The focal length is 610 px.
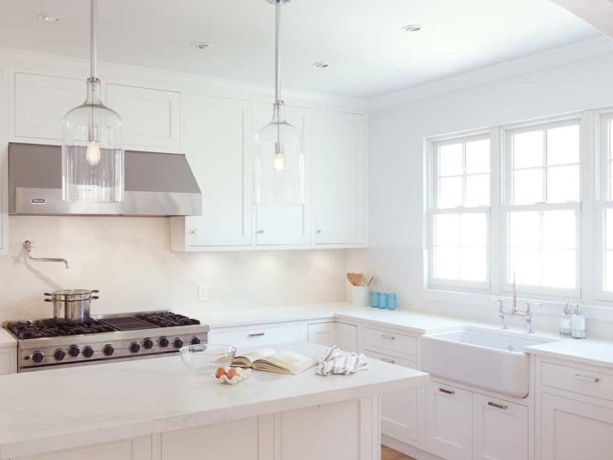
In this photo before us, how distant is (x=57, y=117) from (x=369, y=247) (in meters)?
2.85

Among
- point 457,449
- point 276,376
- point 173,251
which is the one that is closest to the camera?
point 276,376

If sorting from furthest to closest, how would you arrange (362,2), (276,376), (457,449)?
1. (457,449)
2. (362,2)
3. (276,376)

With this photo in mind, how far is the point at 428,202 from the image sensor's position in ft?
16.5

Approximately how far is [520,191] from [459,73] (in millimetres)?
974

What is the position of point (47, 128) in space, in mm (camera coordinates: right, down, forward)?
(-1697, -668, 3909)

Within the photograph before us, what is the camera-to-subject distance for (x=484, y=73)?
4457 mm

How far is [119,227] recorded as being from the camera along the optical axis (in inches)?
176

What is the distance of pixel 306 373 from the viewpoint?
2599mm

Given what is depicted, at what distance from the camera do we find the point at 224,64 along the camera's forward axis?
419cm

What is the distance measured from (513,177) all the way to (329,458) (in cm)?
263

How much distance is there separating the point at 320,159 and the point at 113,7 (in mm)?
2448

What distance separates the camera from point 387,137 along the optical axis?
5.30 metres

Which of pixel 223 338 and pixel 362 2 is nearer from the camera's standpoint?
pixel 362 2

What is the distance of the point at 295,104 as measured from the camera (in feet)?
16.5

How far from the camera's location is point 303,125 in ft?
16.7

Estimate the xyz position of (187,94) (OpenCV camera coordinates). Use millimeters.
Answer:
(-881, -1000, 4465)

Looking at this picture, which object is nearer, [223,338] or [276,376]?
[276,376]

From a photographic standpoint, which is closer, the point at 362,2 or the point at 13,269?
the point at 362,2

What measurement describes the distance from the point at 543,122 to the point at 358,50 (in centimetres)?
136

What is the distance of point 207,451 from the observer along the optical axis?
93.8 inches

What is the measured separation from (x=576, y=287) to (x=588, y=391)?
35.7 inches

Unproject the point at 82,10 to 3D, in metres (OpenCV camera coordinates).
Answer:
(-1.16, -1.14, 3.12)
